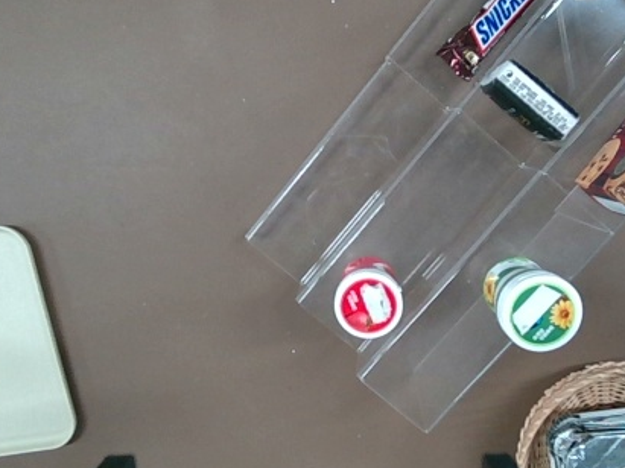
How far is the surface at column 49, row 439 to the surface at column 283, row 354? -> About 289 millimetres.
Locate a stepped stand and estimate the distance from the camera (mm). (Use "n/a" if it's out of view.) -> column 464, row 211, 609 millimetres
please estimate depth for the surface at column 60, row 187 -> About 650 millimetres.
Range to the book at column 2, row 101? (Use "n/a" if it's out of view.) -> n/a
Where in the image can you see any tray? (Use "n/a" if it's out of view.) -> column 9, row 365
